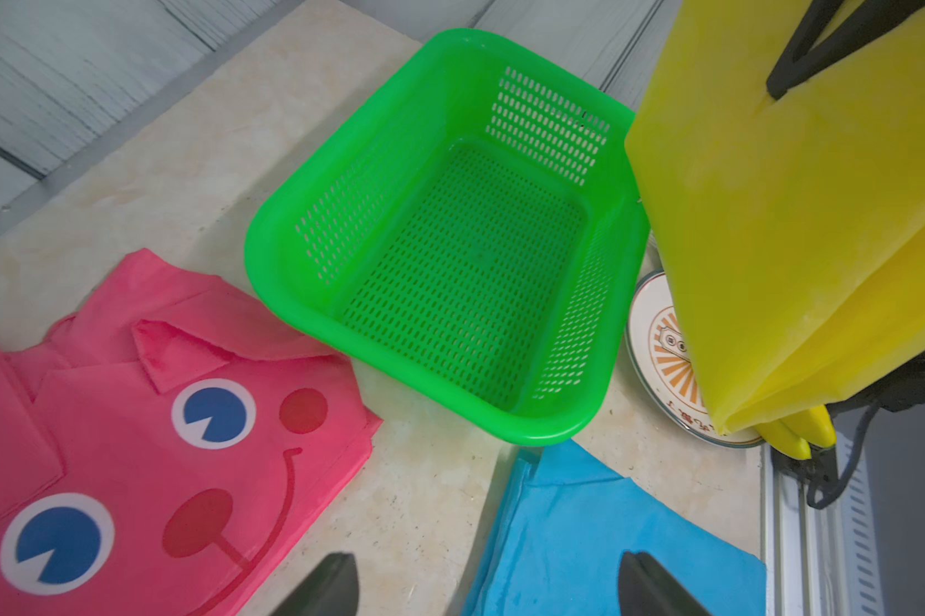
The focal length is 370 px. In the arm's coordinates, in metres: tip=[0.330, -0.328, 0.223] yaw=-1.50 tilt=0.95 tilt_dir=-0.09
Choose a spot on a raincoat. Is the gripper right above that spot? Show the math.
Raincoat: pixel (796, 229)
Going straight down, the gripper lands at: (414, 551)
Error right in the picture: about 0.160 m
Error up in the picture: about 0.132 m
Picture right, in the arm's axes = (cos(yaw), sin(yaw)) = (cos(-1.50), sin(-1.50)) = (0.071, -0.997)
Picture up, in the arm's axes = (-sin(yaw), cos(yaw)) = (0.997, 0.071)
Move = error right * picture right + error up * picture up = 0.160 * (0.071, -0.997) + 0.132 * (0.997, 0.071) = (0.143, -0.150) m
Goal = tip + move = (0.330, -0.328) + (0.143, -0.150) = (0.473, -0.478) m
Length of the move = sqrt(0.143^2 + (-0.150)^2) = 0.207 m
Lined up (within 0.02 m)? 0.207 >= 0.02, so no
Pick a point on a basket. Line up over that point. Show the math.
Basket: pixel (336, 229)
Going straight down, the gripper lands at: (414, 551)
Error right in the picture: about -0.084 m
Error up in the picture: about 0.223 m
Picture right, in the arm's axes = (cos(yaw), sin(yaw)) = (cos(-1.50), sin(-1.50)) = (0.071, -0.997)
Picture up, in the arm's axes = (-sin(yaw), cos(yaw)) = (0.997, 0.071)
Move = error right * picture right + error up * picture up = -0.084 * (0.071, -0.997) + 0.223 * (0.997, 0.071) = (0.216, 0.100) m
Goal = tip + move = (0.330, -0.328) + (0.216, 0.100) = (0.546, -0.228) m
Length of the move = sqrt(0.216^2 + 0.100^2) = 0.238 m
Already lined up (within 0.02 m)? 0.238 >= 0.02, so no
